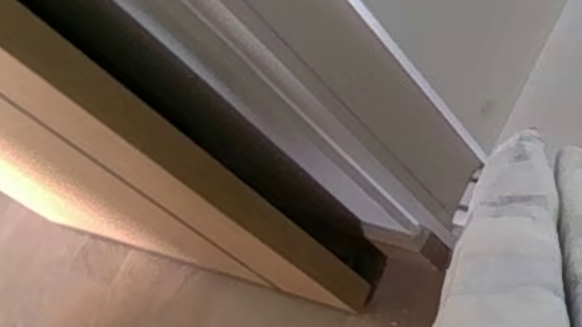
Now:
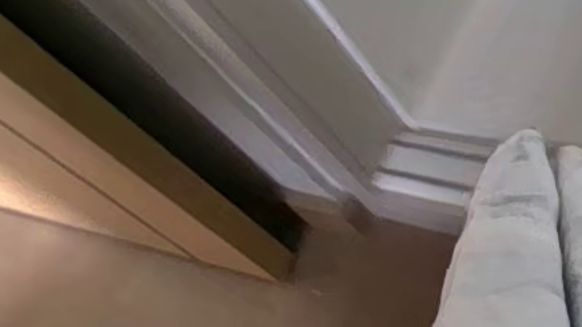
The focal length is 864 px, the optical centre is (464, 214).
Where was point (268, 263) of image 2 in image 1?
[346, 294]
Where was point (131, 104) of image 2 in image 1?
[219, 145]
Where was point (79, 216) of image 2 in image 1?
[166, 245]
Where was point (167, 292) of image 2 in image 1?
[250, 320]
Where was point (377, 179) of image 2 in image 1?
[454, 216]
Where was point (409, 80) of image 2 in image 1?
[482, 118]
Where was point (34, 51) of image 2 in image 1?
[132, 103]
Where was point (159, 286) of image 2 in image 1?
[242, 313]
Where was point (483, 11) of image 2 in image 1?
[556, 47]
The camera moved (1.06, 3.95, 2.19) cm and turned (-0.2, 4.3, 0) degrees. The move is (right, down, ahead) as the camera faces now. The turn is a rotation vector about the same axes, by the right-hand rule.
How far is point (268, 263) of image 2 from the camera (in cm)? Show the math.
Same point in image 1: (346, 294)
Lens distortion: small
Without the rotation = (346, 294) rotated by (0.2, -4.3, 0) degrees = (279, 292)
Parallax in y = 292 - 263 = 29 px
Pixels from centre = 292 - 214 = 78 px
Depth = (focal length × move down - pixels from centre × move ahead) / parallax = (864 × 3.95 - 78 × 2.19) / 29 = (3412.8 - 170.82) / 29 = 3241.98 / 29 = 111.8 cm
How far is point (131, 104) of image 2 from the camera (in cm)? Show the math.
Same point in image 1: (219, 145)
Lens distortion: small
Without the rotation = (219, 145) rotated by (0.2, -4.3, 0) degrees = (147, 140)
Parallax in y = 140 - 104 = 36 px
Pixels from centre = 140 - 214 = -74 px
Depth = (focal length × move down - pixels from centre × move ahead) / parallax = (864 × 3.95 - (-74) × 2.19) / 36 = (3412.8 - (-162.06)) / 36 = 3574.86 / 36 = 99.3 cm
